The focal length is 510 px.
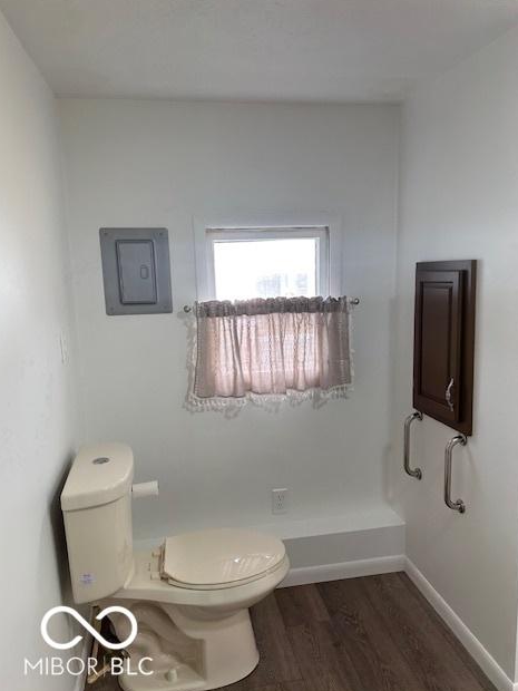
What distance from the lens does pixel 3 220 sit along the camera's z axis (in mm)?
1318

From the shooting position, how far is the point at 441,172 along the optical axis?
208 centimetres

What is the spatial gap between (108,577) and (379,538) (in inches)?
54.8

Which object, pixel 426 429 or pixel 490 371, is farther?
pixel 426 429

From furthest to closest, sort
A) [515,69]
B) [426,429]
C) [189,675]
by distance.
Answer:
[426,429]
[189,675]
[515,69]

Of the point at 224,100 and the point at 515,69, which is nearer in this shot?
the point at 515,69

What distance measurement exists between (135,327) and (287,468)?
1048mm

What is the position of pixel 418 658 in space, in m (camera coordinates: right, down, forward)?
(0.63, 1.25, 2.02)

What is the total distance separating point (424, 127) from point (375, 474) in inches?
67.1

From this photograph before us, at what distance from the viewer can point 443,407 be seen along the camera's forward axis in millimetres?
2085

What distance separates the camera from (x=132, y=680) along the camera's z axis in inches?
75.4

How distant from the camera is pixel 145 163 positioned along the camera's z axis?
7.41 feet

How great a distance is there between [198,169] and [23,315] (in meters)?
1.19

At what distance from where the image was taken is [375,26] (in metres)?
1.58

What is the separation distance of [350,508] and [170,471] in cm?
97

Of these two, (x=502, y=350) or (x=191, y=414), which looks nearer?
(x=502, y=350)

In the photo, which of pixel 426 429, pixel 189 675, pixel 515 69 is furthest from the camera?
pixel 426 429

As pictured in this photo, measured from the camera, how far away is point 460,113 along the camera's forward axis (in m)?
1.93

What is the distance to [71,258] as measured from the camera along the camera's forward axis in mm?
2256

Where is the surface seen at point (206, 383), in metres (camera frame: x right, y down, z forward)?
(-0.25, 0.18, 2.40)

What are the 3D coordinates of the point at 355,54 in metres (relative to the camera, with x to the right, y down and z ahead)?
(0.34, -1.02, 1.79)

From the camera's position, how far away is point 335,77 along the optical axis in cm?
201

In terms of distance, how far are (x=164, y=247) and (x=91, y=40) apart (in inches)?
34.8
